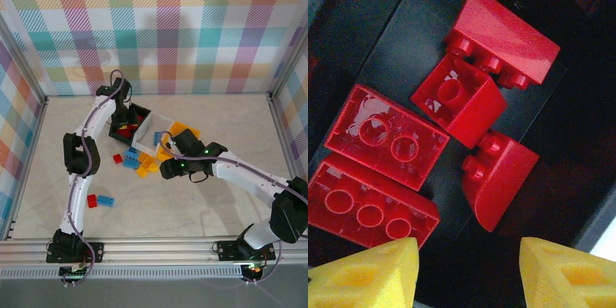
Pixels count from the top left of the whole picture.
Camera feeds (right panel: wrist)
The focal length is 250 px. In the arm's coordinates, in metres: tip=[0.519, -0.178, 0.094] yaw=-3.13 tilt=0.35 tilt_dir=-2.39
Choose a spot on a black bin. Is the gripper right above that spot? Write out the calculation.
Black bin: at (427, 58)
Spot straight below the gripper: (440, 190)
Offset right in the image ≈ -0.006 m
Offset up in the image ≈ 0.075 m
Image right, in the arm's axes = (cos(yaw), sin(yaw)) = (cos(-3.13), sin(-3.13)) = (-1.000, -0.012)
Image up, in the arm's axes = (-sin(yaw), cos(yaw)) = (0.012, -1.000)
Move = offset right × image right + offset up × image up = -0.006 × (-1.000, -0.012) + 0.075 × (0.012, -1.000) = (0.007, -0.075) m
New position = tip + move = (0.519, -0.178) + (0.007, -0.075) = (0.526, -0.253) m
Length of the move = √(0.007² + (-0.075)²) = 0.075 m
Lined up (within 0.02 m)? 0.075 ≥ 0.02, so no
